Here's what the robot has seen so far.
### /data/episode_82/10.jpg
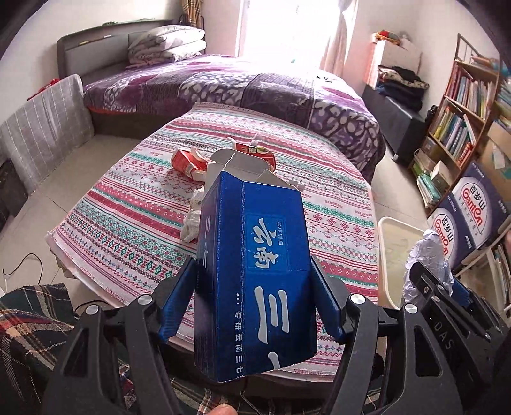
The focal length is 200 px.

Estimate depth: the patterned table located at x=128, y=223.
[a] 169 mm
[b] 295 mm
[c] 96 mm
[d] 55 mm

b

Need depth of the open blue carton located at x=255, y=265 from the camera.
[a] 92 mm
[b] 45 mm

a

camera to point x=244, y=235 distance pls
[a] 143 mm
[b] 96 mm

b

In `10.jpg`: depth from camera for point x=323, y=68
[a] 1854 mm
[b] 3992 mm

a

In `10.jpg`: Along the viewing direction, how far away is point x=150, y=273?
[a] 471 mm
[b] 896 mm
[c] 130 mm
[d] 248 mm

d

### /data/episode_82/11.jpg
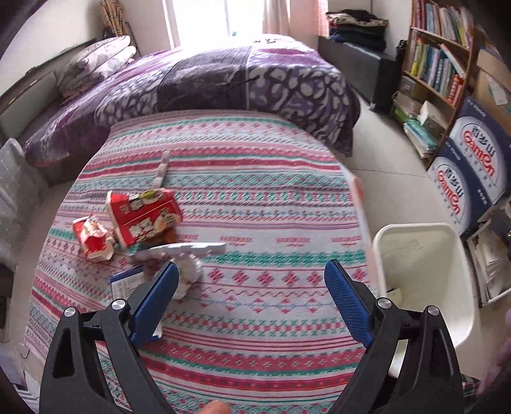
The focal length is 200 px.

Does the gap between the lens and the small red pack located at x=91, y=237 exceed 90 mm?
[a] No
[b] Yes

b

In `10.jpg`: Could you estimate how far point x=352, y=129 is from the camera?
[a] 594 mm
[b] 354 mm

a

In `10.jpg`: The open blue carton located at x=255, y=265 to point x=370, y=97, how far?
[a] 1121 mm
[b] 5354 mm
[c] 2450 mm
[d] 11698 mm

c

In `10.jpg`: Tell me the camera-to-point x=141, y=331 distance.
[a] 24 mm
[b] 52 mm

b

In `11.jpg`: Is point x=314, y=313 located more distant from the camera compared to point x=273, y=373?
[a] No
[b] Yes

b

